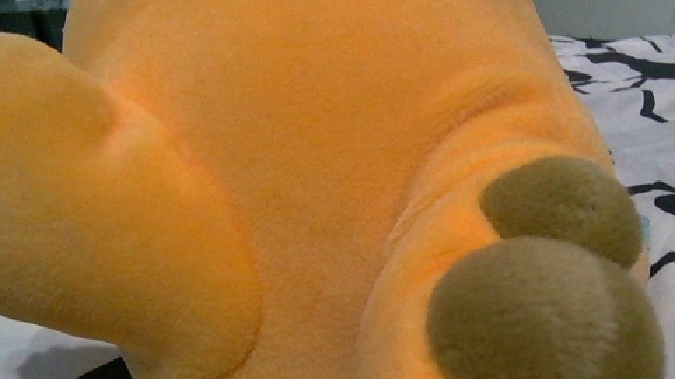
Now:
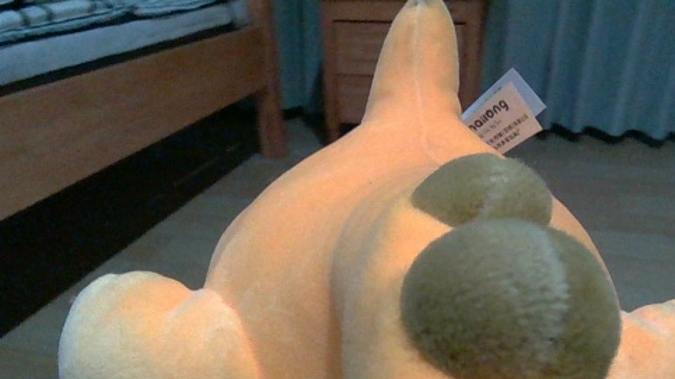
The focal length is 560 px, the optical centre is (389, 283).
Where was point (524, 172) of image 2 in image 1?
moved
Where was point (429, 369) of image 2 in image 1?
moved
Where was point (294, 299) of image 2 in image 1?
moved
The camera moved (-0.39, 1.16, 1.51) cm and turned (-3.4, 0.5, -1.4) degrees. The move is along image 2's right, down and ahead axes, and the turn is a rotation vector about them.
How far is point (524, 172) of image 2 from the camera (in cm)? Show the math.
Same point in image 1: it moved, so can't triangulate
Estimated depth ≈ 8.0 cm
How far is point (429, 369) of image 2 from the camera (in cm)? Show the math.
Same point in image 1: it moved, so can't triangulate
Estimated depth ≈ 6.3 cm
